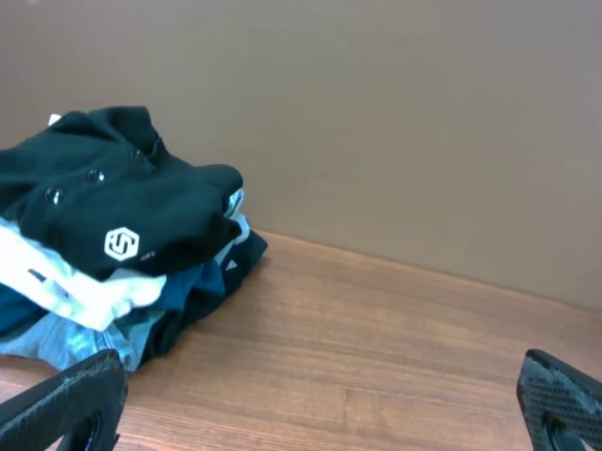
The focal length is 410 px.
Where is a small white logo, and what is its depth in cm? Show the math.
Pixel: (119, 238)
Edge pixels: (121, 227), (121, 259)
Span in pixels = 259 - 227 = 32 px
True span ≈ 2.4 cm
Depth = focal length · true span / span in pixels = 410 · 2.4 / 32 = 30.8 cm
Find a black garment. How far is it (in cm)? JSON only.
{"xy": [89, 181], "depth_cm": 30.9}
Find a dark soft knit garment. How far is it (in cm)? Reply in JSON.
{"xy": [5, 312], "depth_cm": 31.0}
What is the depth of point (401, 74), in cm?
52.4
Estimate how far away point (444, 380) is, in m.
0.455
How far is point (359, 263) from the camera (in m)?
0.631
